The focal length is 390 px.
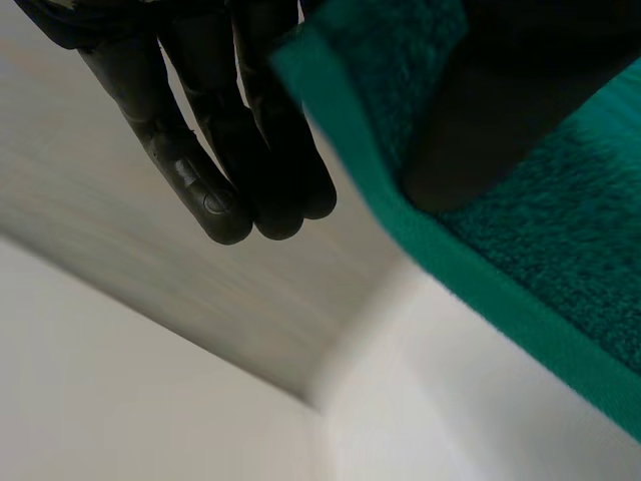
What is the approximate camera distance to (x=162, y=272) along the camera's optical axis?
594 millimetres

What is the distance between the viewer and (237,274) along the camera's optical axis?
0.621 metres

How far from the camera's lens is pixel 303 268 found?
2.104 ft

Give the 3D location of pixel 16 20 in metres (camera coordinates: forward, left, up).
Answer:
(0.457, 0.356, 0.261)

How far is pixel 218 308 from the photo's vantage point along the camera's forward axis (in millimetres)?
633

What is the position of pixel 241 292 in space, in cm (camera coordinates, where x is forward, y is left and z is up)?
(63.1, 12.8, -7.7)

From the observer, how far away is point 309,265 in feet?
2.109

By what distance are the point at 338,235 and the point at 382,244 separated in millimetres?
87

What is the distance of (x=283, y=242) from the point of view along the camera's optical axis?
2.038 feet

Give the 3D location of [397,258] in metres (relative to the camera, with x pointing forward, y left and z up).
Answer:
(0.531, -0.102, -0.019)

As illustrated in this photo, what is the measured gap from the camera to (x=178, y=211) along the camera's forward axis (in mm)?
571

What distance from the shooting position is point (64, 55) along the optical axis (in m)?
0.479

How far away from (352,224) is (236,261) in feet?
0.630

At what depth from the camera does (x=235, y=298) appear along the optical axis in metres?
0.633
